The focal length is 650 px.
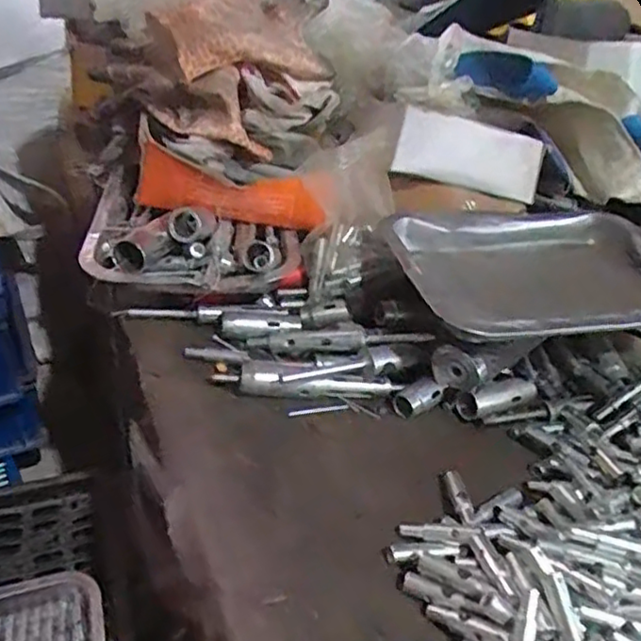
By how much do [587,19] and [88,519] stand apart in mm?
858

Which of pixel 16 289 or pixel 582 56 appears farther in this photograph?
pixel 16 289

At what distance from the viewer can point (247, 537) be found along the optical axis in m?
0.399

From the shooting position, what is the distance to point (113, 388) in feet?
4.740

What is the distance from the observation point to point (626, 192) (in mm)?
650

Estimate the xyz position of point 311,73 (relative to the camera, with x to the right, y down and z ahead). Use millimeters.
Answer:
(-8, -231, 606)

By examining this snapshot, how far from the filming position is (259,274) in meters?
0.533

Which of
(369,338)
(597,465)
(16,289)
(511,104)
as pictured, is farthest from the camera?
(16,289)

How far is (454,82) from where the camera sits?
25.28 inches

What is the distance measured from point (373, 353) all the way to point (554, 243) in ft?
0.791

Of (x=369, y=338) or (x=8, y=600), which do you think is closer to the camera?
(x=369, y=338)

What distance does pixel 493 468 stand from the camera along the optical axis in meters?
0.490

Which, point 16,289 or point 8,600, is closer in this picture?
point 8,600

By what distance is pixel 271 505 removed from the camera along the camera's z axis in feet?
1.391

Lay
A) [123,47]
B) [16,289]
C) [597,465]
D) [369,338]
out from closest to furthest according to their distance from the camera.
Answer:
[597,465], [369,338], [123,47], [16,289]

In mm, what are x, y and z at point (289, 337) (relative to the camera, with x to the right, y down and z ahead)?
(-26, 15, 544)

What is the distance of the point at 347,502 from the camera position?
440mm

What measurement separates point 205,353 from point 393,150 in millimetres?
250

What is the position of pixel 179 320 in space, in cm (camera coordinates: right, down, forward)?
(-12.3, 0.0, 56.2)

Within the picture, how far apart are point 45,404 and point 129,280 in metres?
1.002

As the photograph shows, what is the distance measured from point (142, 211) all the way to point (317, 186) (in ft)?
0.540

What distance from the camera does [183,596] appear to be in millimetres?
899

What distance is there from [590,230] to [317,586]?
44.4 cm
